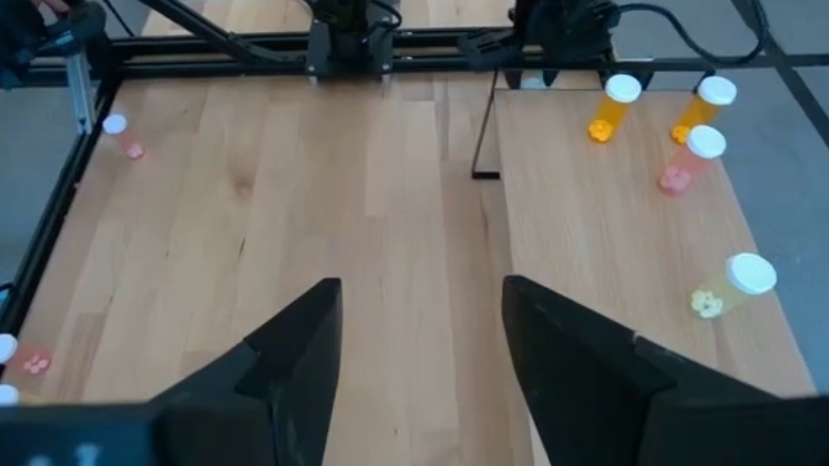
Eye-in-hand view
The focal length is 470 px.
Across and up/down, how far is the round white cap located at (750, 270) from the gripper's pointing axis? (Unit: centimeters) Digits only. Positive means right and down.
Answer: (+22.3, +8.0)
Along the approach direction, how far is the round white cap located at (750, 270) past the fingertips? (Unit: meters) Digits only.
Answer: 0.166
